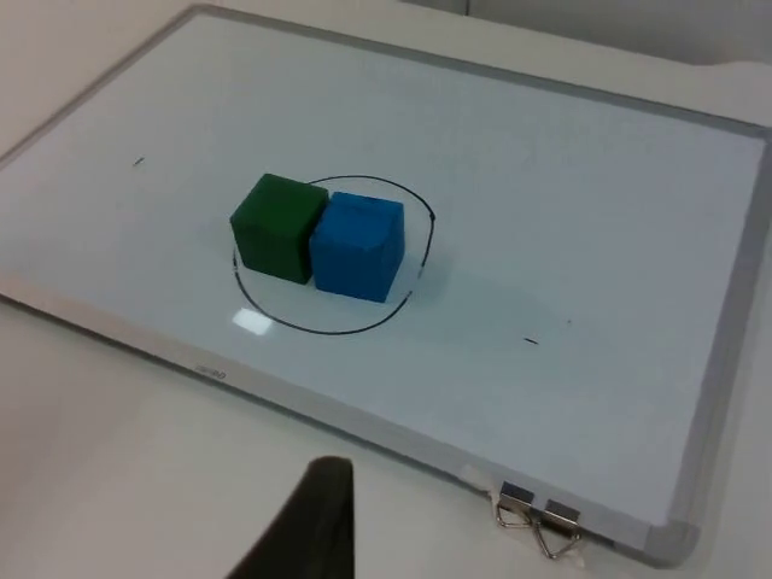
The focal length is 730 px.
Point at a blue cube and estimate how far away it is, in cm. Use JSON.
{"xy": [357, 240], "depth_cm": 46.2}
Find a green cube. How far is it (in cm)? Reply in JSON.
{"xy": [274, 222], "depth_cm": 48.2}
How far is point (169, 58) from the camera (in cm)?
71.4
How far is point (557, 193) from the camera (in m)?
0.556
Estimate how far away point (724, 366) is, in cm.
45.2
